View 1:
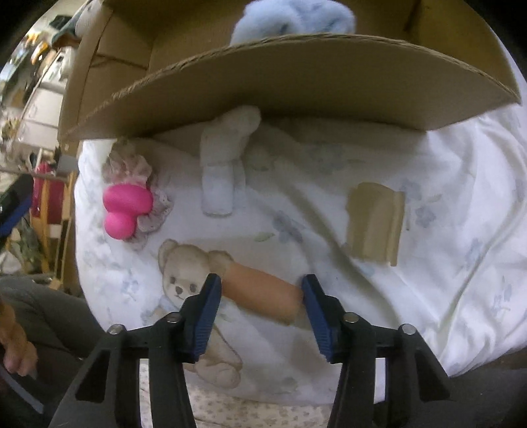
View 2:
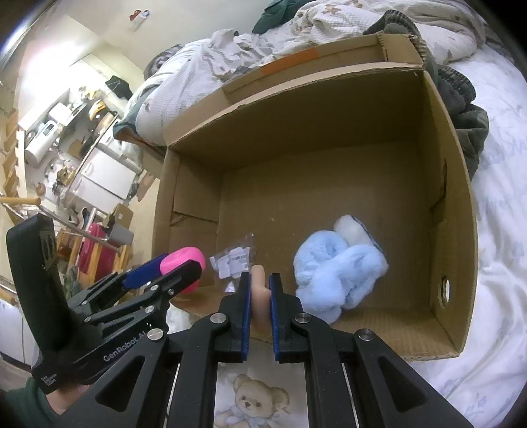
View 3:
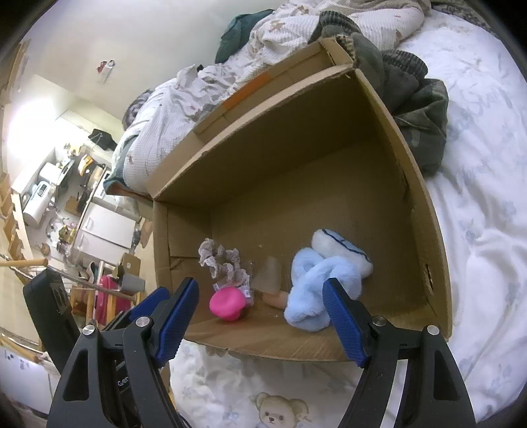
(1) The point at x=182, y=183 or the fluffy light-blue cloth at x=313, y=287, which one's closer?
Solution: The fluffy light-blue cloth at x=313, y=287
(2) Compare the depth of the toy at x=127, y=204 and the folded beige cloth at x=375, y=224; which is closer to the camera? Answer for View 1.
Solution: The folded beige cloth
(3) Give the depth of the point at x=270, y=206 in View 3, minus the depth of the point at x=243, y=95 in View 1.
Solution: 18.0 cm
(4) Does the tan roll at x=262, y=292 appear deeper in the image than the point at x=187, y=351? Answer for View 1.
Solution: Yep
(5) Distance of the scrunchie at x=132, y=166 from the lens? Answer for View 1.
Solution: Approx. 13.7 cm
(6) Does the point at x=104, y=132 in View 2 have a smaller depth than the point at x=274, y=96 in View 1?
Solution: Nope
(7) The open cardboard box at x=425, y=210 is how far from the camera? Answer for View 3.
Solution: Approx. 8.6 cm
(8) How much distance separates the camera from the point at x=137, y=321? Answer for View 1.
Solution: Approx. 16.2 cm
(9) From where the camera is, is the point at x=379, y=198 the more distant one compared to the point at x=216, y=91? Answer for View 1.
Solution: Yep
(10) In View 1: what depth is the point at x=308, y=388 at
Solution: Approx. 11.1 cm
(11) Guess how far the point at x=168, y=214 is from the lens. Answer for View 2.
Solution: Approx. 22.7 cm
